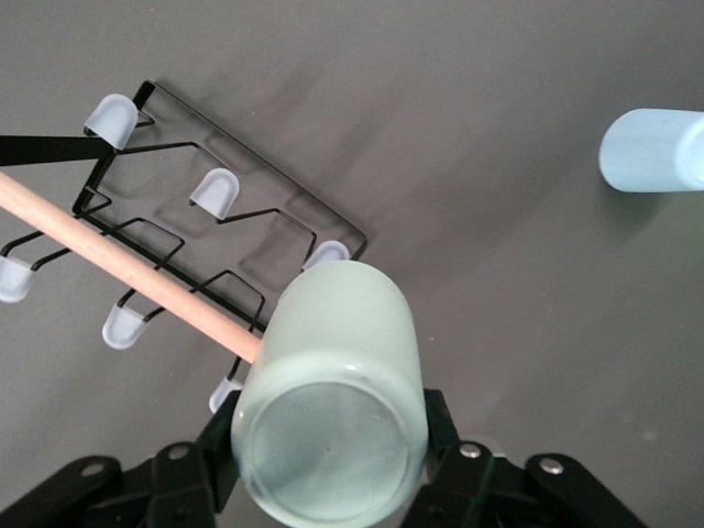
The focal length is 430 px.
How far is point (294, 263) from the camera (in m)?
0.398
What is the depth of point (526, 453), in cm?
48.0
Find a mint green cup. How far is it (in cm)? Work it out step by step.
Pixel: (331, 426)
Opposite edges: (237, 406), (421, 386)
Size in the image = sqrt((421 - 237)^2 + (406 - 386)^2) = 185 px
Physical size ≈ 5.3 cm
Depth = focal length * physical size / size in the image = 430 * 5.3 / 185 = 12.3 cm
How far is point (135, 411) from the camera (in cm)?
42.4
